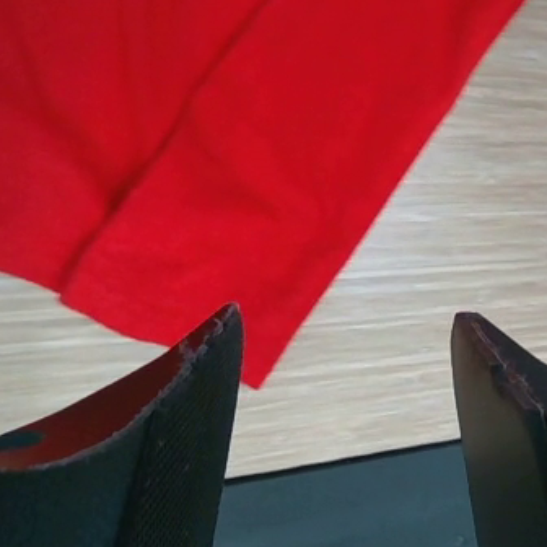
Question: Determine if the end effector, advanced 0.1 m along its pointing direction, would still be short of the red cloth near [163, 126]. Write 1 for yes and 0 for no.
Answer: 1

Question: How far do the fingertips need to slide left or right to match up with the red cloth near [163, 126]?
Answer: About 0.092 m left.

